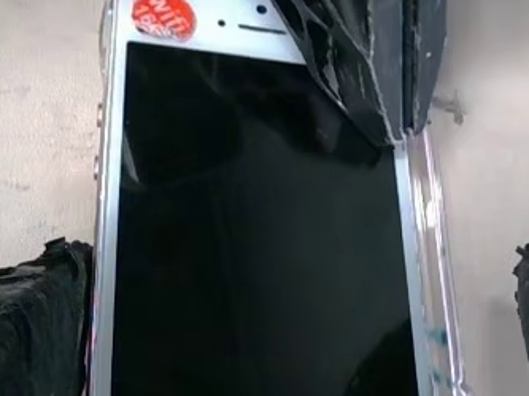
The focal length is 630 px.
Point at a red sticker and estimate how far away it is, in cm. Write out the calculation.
Position in the image: (162, 11)
Edge pixels: (133, 7), (195, 19)
Span in pixels = √((195 - 133)² + (19 - 7)²) = 63 px
Physical span ≈ 1.2 cm
Distance from the camera = focal length · physical span / span in pixels = 630 · 1.2 / 63 = 12.0 cm
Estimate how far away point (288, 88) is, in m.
0.111
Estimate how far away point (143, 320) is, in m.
0.097
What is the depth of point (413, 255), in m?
0.115
